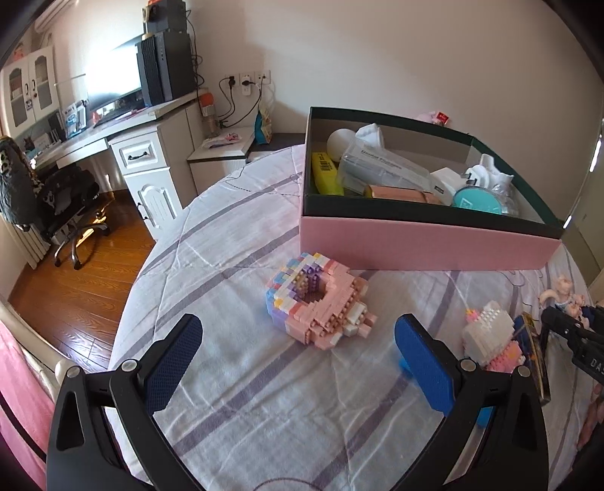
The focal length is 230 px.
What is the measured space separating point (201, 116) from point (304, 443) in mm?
1349

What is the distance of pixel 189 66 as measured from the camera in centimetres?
84.2

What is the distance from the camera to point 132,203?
1.52 meters

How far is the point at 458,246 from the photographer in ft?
0.46

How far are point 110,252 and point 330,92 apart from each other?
1.66 m

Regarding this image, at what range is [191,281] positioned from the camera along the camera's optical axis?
0.15 meters

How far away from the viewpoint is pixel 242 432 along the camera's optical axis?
8.7cm

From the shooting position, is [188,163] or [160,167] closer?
[160,167]

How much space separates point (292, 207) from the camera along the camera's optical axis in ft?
0.69

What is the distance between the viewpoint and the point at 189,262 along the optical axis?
16.4 cm

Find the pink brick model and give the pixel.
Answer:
(317,302)

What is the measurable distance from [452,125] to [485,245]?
1504 millimetres

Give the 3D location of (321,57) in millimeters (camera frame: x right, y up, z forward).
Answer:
(133, 1003, 916)

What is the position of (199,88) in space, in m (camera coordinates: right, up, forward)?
(-0.549, 0.909, 1.006)

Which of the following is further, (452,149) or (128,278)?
(128,278)

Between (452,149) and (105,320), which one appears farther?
(105,320)

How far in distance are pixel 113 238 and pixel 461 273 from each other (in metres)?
1.80

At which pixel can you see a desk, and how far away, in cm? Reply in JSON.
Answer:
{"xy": [125, 128], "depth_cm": 68.4}

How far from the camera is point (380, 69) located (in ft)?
3.04
